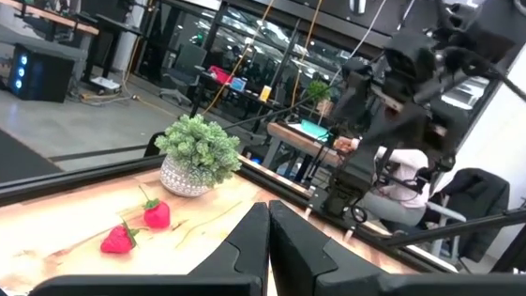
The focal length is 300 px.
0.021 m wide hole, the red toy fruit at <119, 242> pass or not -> Nope
